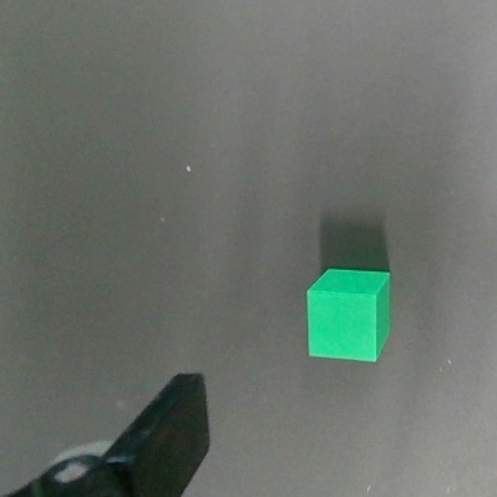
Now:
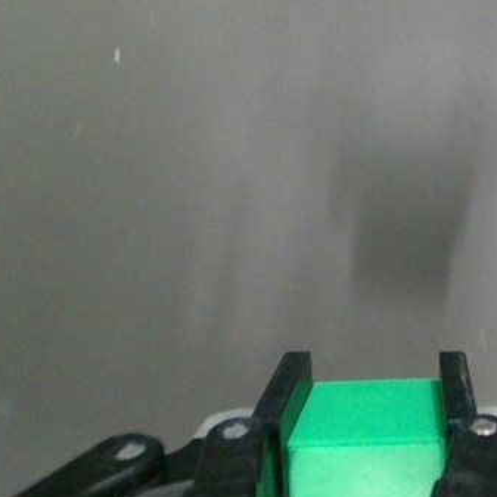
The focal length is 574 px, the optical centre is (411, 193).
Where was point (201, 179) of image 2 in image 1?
[253, 255]
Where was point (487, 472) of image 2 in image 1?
on the gripper
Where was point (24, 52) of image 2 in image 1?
[121, 165]
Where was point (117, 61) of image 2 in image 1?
[189, 174]
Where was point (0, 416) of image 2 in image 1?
[120, 409]
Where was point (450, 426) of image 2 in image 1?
on the gripper
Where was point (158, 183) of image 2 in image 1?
[223, 257]
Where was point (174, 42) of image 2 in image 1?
[230, 162]
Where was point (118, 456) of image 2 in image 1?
on the gripper
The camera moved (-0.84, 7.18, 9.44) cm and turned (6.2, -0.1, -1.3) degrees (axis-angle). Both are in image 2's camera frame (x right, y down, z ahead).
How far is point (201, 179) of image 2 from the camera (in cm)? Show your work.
In image 1: (253, 255)
Lens distortion: small
Without the rotation = (253, 255) rotated by (-6.2, 0.1, 1.3) degrees = (249, 315)
Shift in y = 315 - 179 = 136 px
Pixels from centre = 315 - 193 = 122 px
Depth = (focal length × move down - pixels from centre × move ahead) / shift = (574 × 7.18 - 122 × 9.44) / 136 = (4121.32 - 1151.68) / 136 = 2969.64 / 136 = 21.8 cm
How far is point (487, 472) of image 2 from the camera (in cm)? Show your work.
In image 1: it moves with the camera, so can't triangulate
Depth ≈ 9.7 cm
